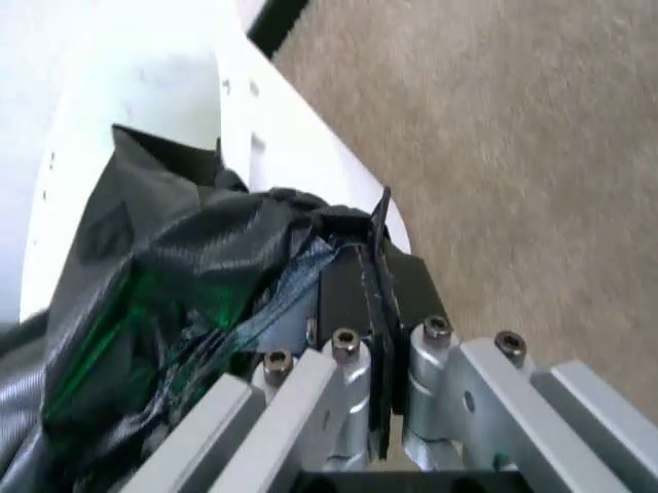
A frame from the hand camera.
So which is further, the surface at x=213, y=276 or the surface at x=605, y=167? surface at x=605, y=167
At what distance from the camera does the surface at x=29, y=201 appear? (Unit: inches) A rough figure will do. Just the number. 20
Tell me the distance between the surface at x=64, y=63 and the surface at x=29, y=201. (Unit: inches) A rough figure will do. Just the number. 8
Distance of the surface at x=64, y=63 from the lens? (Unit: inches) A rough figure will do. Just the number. 16
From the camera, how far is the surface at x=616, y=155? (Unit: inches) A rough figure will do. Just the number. 10
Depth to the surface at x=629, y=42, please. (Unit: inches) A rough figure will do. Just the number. 10
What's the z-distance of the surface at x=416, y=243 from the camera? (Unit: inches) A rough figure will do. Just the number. 14
